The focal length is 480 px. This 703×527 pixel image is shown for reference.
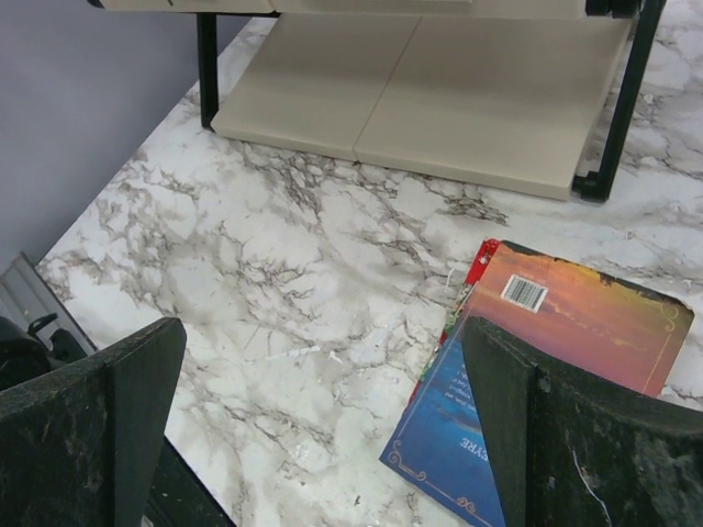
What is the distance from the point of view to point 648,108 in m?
0.461

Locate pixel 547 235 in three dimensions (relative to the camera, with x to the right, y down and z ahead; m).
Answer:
(0.181, -0.026, 0.443)

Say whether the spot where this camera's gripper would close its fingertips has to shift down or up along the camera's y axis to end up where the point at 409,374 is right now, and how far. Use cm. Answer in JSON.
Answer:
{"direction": "down", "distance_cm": 8.2}

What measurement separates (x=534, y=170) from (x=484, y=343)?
0.362 m

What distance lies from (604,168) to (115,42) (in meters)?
0.663

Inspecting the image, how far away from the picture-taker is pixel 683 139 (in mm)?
436

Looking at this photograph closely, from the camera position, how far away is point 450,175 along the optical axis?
1.611 ft

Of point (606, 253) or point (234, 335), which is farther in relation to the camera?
point (234, 335)

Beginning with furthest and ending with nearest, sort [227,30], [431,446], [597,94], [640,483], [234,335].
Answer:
[227,30], [234,335], [597,94], [431,446], [640,483]

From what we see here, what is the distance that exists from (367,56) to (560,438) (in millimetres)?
583

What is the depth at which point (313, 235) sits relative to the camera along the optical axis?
1.764 ft

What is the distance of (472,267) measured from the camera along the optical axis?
426mm

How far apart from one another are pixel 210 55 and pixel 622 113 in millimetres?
500

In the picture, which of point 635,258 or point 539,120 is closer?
point 635,258

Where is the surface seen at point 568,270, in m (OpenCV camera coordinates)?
(0.170, 0.006, 0.375)

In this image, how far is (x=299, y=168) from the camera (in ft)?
1.932

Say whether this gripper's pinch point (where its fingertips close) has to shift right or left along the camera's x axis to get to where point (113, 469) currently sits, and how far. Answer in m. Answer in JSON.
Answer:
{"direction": "left", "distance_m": 0.041}

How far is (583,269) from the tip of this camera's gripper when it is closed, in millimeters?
293

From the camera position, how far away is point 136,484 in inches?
4.36

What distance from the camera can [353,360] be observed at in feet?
1.502

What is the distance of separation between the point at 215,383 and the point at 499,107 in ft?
1.352

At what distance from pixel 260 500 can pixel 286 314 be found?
0.180 m

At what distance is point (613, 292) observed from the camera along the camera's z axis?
355mm

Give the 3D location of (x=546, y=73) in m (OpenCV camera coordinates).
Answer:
(0.199, -0.194, 0.487)

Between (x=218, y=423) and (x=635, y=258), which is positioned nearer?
(x=635, y=258)

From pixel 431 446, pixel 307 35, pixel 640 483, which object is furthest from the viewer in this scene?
pixel 307 35

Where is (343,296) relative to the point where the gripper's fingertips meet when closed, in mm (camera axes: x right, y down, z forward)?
(1, 15, 343)
